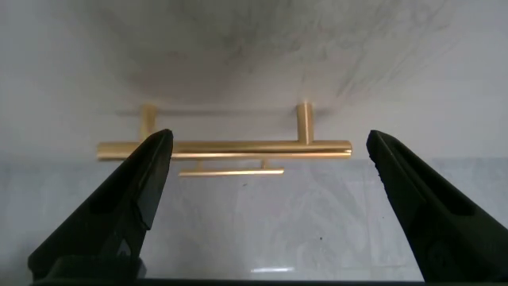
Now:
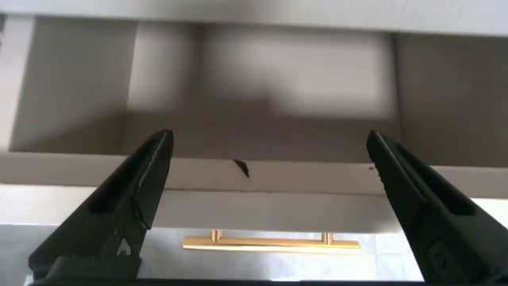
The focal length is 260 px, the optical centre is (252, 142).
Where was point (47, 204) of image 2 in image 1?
out of view
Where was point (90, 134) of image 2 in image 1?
out of view
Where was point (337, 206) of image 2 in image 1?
out of view
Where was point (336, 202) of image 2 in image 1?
out of view
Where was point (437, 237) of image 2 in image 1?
on the gripper
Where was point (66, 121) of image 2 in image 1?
out of view
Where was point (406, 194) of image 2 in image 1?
on the gripper
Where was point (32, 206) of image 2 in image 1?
out of view
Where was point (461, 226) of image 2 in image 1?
on the gripper
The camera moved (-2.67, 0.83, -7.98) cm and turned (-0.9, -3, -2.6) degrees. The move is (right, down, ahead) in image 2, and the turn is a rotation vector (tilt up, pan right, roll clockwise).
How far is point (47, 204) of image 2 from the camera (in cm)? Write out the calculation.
Match in image 1: out of view, so can't triangulate
Estimated depth ≈ 13.2 cm
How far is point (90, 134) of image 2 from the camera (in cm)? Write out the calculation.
Match in image 1: out of view, so can't triangulate
Estimated depth ≈ 23.7 cm
